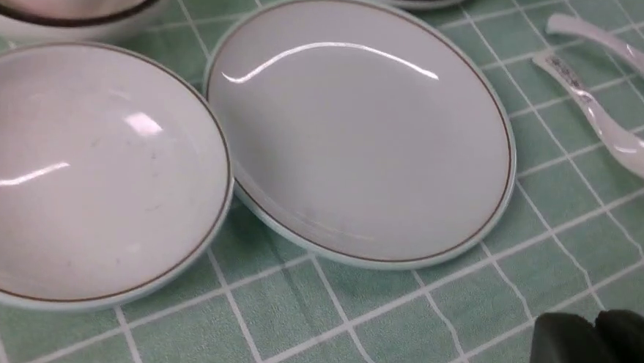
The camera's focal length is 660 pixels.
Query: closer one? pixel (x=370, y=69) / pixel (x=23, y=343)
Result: pixel (x=23, y=343)
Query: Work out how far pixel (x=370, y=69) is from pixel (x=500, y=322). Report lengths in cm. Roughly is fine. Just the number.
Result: 17
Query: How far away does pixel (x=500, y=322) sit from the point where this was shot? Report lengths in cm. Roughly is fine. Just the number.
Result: 35
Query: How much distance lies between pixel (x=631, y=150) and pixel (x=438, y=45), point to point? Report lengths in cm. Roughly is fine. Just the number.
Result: 14
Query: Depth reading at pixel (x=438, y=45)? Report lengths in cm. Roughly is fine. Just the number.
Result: 42
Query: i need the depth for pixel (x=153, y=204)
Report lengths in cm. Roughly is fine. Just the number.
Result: 32
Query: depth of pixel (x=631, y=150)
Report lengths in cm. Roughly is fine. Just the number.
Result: 43
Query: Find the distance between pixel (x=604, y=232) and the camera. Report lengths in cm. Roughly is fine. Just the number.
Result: 40
